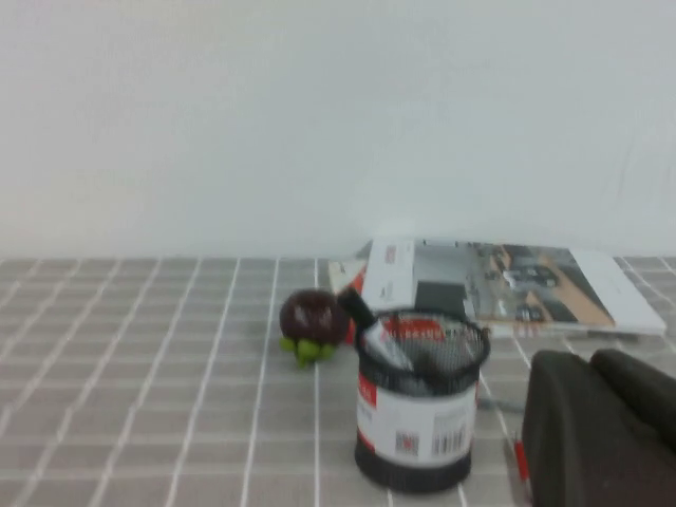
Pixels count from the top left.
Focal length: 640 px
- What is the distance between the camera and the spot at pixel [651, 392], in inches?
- about 3.9 in
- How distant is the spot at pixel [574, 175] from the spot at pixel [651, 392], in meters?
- about 0.706 m
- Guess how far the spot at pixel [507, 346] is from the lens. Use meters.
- about 0.594 m
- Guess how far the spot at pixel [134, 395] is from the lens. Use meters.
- about 0.530 m
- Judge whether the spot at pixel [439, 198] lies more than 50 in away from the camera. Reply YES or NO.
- NO
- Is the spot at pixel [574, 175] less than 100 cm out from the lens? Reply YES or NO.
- YES
